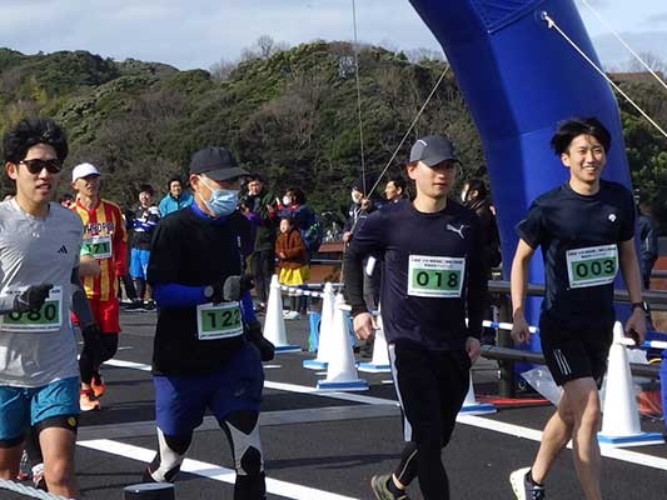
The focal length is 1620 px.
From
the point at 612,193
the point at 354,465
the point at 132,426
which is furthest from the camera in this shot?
the point at 132,426

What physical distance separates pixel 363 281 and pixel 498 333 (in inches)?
224

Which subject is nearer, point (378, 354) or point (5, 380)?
point (5, 380)

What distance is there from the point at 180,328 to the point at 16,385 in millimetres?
778

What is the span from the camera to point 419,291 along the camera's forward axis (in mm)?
7652

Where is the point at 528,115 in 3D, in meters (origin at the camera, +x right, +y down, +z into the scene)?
(1.61, -1.11, 13.52)

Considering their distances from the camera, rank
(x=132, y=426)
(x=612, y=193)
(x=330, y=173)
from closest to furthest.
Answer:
1. (x=612, y=193)
2. (x=132, y=426)
3. (x=330, y=173)

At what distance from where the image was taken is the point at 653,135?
47.4m

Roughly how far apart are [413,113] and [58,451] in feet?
129

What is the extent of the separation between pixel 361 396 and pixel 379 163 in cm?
3395

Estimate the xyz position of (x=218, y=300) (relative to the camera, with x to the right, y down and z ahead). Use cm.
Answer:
(-50, 22, 706)

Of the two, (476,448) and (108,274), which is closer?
(476,448)

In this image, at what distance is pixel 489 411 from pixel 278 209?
31.6 feet

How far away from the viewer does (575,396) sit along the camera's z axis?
793 cm

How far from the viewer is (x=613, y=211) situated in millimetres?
8145

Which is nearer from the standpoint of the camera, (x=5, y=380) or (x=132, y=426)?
(x=5, y=380)

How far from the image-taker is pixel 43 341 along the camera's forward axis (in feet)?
21.9

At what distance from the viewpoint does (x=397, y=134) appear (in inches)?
1838

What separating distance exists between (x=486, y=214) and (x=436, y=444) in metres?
9.46

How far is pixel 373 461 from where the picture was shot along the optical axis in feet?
34.5

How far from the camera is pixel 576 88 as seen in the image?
13599 mm

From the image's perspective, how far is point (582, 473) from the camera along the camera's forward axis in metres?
7.83

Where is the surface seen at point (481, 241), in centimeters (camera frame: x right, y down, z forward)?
(70, -4, 779)
